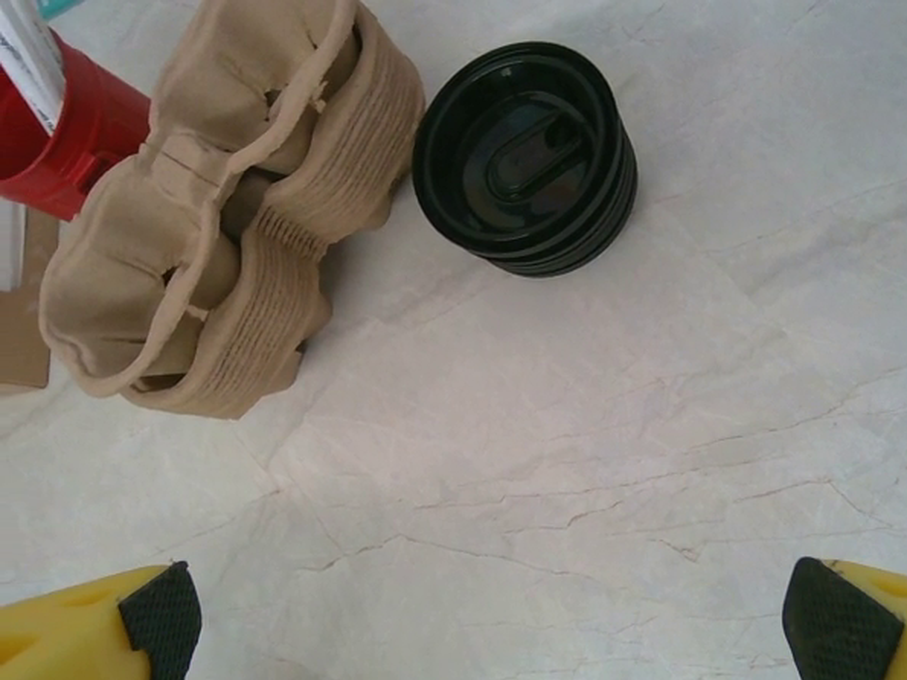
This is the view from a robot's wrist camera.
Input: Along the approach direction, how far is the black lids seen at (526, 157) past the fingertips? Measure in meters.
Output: 0.205 meters
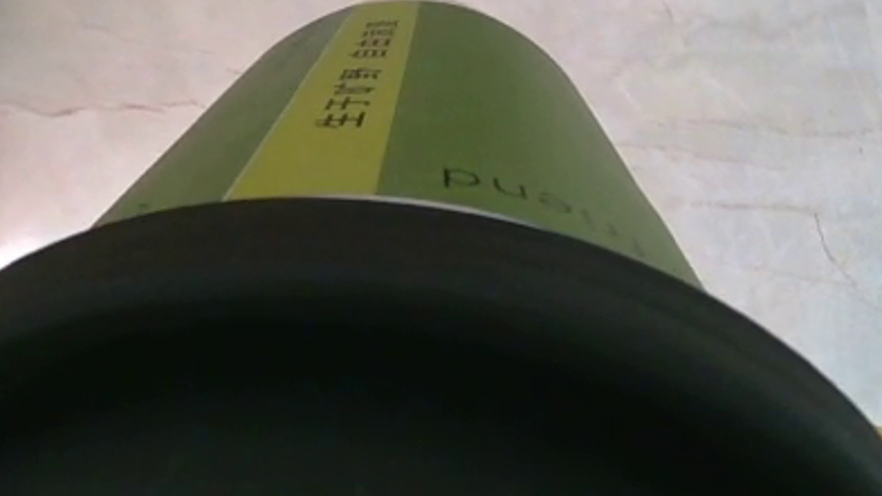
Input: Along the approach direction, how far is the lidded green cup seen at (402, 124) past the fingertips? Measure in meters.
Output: 0.009 meters
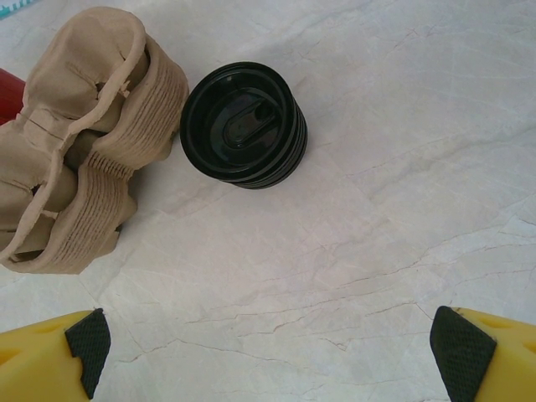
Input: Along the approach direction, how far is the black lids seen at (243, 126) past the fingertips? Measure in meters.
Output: 0.186 meters
